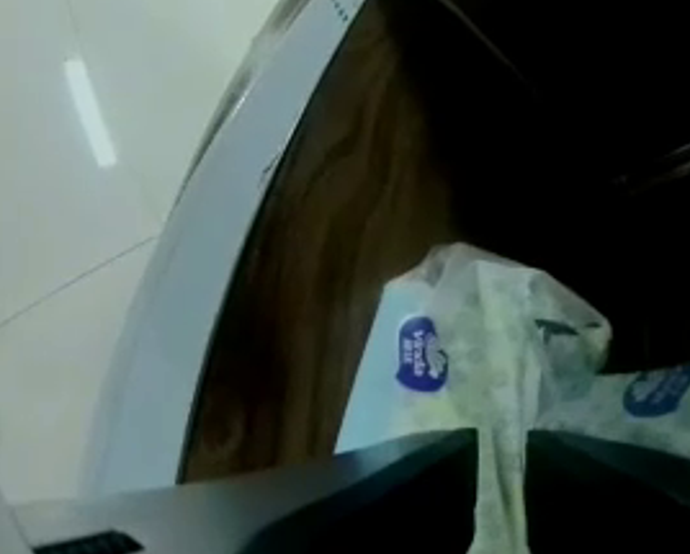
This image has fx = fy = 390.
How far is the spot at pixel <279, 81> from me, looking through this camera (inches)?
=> 7 in
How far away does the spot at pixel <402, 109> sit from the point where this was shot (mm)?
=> 209 mm
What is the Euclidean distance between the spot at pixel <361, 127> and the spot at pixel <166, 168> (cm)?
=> 94 cm
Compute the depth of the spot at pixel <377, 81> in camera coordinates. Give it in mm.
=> 203 mm
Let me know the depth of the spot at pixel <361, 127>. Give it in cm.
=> 19 cm
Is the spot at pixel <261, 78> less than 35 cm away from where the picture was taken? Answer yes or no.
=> Yes
